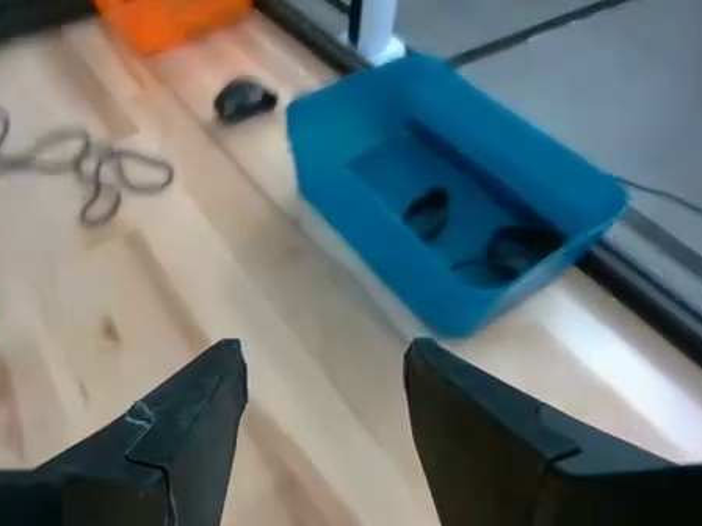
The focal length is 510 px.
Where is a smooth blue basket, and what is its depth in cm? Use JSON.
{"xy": [400, 132], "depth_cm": 40.7}
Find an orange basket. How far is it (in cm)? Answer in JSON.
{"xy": [155, 24], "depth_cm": 46.6}
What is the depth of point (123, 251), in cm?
34.7
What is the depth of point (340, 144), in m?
0.386
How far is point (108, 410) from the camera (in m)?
0.281
